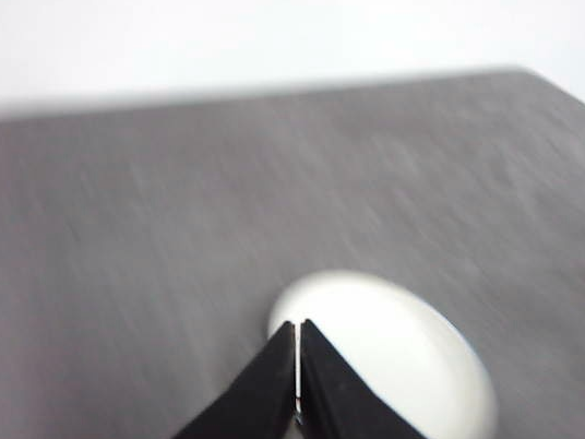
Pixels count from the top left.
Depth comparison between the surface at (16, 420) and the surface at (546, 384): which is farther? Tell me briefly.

I'd go with the surface at (546, 384).

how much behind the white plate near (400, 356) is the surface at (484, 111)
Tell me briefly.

The surface at (484, 111) is farther by 47.8 cm.

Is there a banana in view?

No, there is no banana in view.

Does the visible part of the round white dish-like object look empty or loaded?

Empty

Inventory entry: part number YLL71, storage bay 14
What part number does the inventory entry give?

YLL71

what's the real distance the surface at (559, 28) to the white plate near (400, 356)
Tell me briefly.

Best guess: 103.8 cm.

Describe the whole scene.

A blurry view shows a dark grey surface with a pale background beyond its far edge. A round white object that looks like a plate lies on the surface near the bottom. The black tip of a gripper pokes in from the bottom edge, in front of it.

